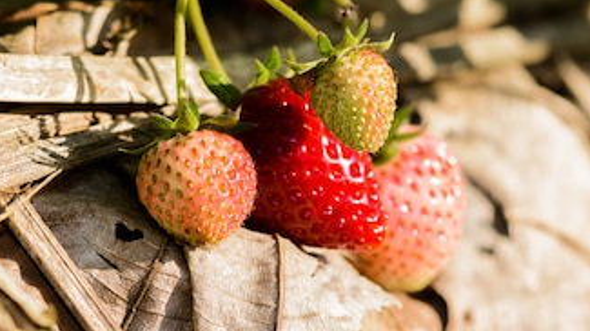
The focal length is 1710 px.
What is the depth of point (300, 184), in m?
0.288
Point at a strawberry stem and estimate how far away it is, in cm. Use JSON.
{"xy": [182, 30], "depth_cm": 28.8}
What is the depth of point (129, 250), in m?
0.279
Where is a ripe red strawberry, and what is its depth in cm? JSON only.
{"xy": [307, 173], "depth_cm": 28.8}
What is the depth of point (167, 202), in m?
0.275
